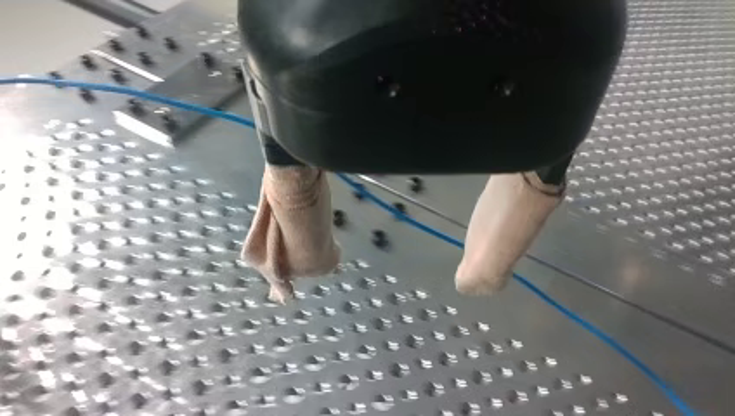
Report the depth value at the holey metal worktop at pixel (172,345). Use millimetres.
About 271 mm from the camera.
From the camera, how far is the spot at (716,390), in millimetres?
Looks like 297 mm.
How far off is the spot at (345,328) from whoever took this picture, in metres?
About 0.291 m.
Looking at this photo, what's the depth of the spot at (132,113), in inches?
Maybe 14.8 in.
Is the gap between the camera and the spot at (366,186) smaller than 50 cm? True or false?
true
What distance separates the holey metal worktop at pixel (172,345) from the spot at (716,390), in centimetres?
Best guess: 30.0 cm.
